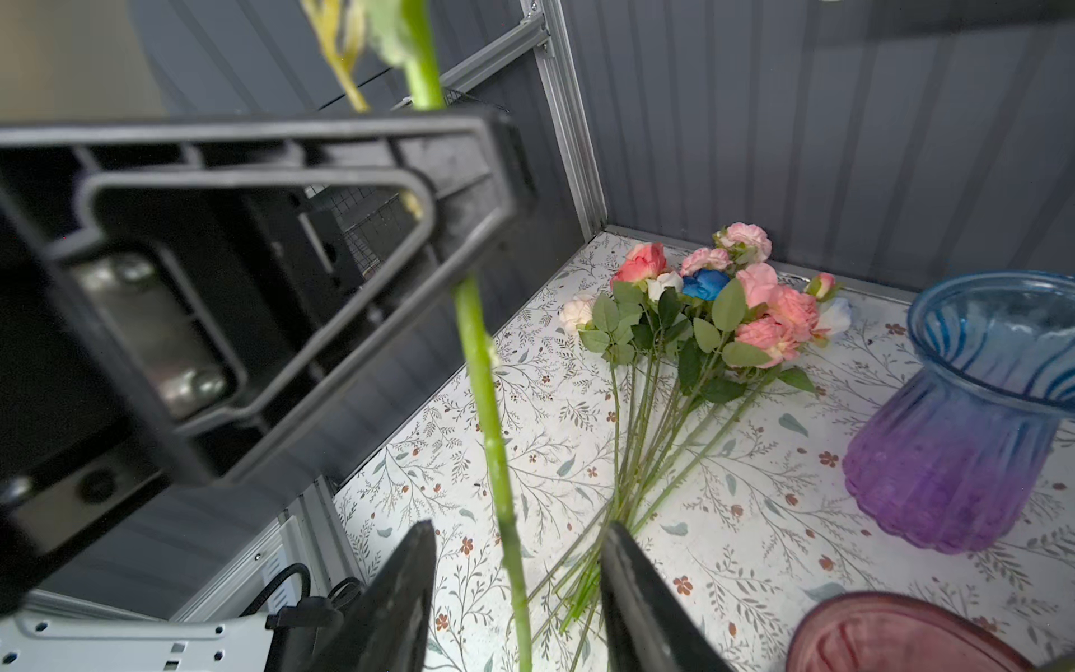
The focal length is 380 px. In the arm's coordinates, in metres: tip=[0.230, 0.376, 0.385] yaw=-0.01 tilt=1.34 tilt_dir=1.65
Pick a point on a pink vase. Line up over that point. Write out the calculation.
Pink vase: at (891, 634)
Where the gripper would land: below the image
Offset right in the image ~ 0.123 m
Offset up in the image ~ 0.005 m
Image right, in the arm's axes = (cos(yaw), sin(yaw)) = (cos(-0.01), sin(-0.01)) = (1.000, -0.010)
Image up, in the arm's axes = (-sin(yaw), cos(yaw)) = (0.010, 1.000)
Move = offset right * image right + offset up * image up = 0.123 * (1.000, -0.010) + 0.005 * (0.010, 1.000) = (0.123, 0.004) m
Target = tip + move = (0.230, 0.376) + (0.123, 0.004) = (0.353, 0.380) m
Distance to move = sqrt(0.123**2 + 0.004**2) = 0.123 m
Lined up before the move (within 0.02 m)? 0.123 >= 0.02, so no
